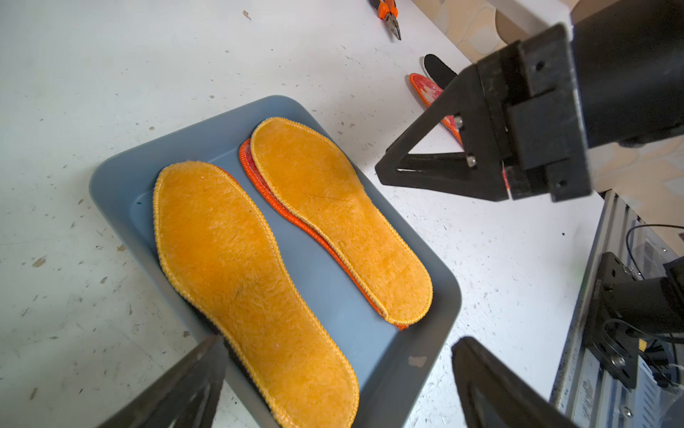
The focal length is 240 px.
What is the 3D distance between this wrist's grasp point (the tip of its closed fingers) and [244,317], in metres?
0.109

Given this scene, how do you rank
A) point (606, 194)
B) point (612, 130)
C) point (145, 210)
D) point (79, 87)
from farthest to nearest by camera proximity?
point (606, 194)
point (79, 87)
point (145, 210)
point (612, 130)

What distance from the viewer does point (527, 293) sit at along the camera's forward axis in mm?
306

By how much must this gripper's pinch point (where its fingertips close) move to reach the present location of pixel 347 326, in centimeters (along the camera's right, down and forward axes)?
(0.6, 4.6, 12.0)

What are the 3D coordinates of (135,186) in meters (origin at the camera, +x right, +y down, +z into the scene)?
(-0.166, -0.020, 0.192)

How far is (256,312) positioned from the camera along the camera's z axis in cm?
17.8

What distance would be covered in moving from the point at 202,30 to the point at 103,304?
31.3cm

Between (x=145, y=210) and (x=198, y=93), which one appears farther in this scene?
(x=198, y=93)

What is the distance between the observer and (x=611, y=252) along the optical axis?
39.1cm

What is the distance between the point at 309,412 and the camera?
16.7 centimetres

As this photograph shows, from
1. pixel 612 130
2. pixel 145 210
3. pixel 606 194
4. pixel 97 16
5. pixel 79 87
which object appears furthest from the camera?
pixel 606 194

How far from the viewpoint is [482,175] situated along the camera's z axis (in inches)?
5.49

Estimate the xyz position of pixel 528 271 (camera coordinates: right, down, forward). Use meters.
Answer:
(0.254, 0.074, 0.323)

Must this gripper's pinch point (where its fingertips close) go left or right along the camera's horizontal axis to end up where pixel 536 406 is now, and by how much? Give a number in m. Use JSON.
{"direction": "right", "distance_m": 0.050}

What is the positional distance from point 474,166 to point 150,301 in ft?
0.786

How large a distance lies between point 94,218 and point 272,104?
173mm

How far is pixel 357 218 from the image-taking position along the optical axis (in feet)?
0.780

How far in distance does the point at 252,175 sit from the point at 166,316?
129mm

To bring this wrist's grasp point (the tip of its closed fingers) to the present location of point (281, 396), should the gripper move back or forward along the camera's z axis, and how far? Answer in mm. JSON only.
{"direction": "forward", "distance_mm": 69}

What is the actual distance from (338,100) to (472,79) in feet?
0.793

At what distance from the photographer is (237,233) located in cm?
19.6

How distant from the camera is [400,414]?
0.560ft

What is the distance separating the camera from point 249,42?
325 millimetres

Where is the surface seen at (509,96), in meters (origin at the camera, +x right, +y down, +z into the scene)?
(0.087, -0.055, 0.122)

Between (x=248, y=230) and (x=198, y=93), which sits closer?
(x=248, y=230)

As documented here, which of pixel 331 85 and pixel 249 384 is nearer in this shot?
pixel 249 384

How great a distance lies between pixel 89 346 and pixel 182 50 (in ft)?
0.959
